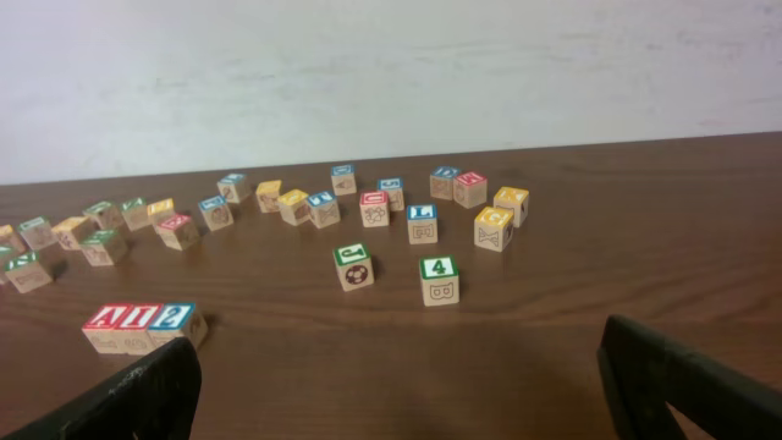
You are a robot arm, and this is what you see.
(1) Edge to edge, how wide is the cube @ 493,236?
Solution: My estimate is 3.6 cm.
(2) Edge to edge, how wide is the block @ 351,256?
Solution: My estimate is 3.0 cm.
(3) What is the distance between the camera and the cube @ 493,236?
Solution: The depth is 38.6 cm.
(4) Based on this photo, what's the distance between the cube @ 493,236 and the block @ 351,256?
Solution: Approximately 13.9 cm.
